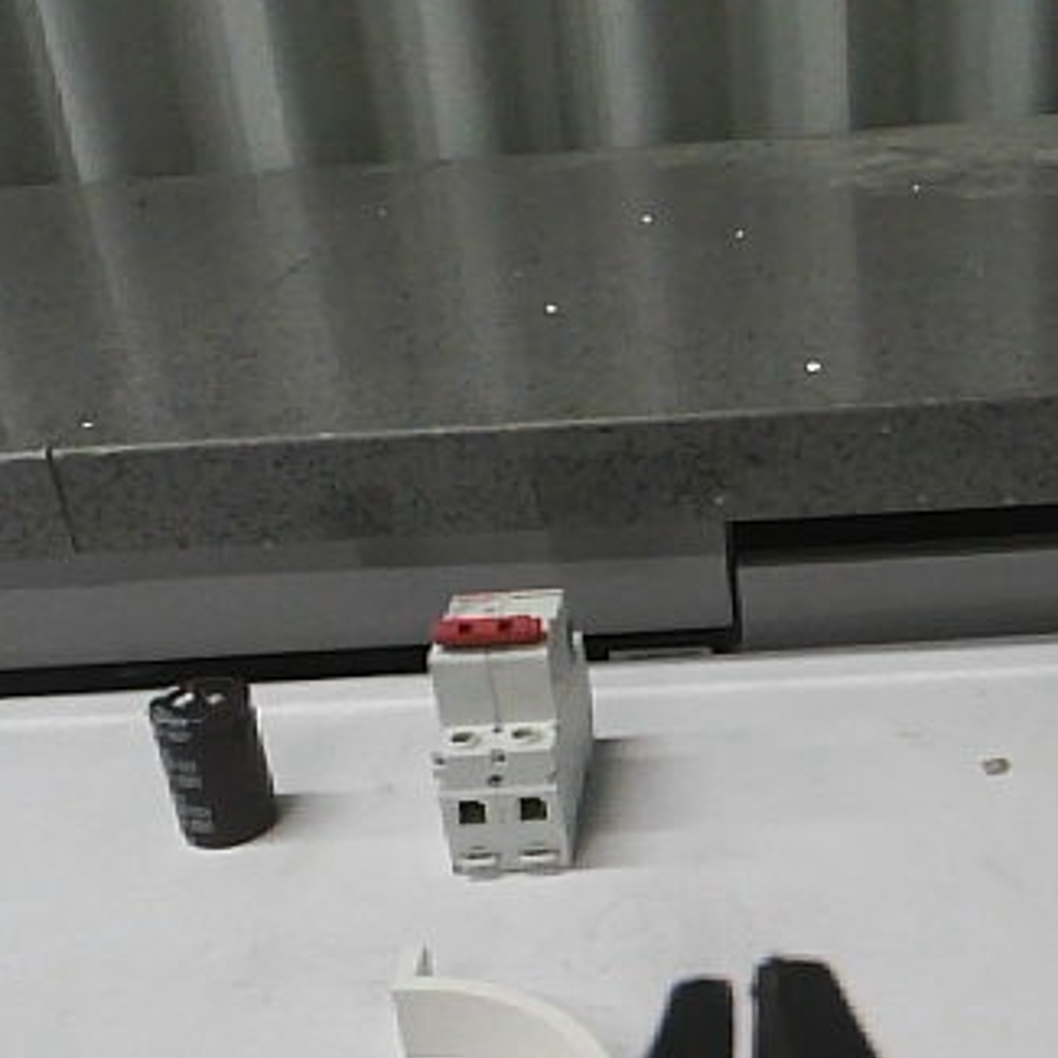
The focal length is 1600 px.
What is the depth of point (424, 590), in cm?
58.7
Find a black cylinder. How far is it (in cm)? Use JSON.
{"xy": [206, 727], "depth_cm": 48.4}
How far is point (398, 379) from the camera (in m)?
0.607
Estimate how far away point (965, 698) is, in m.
0.552
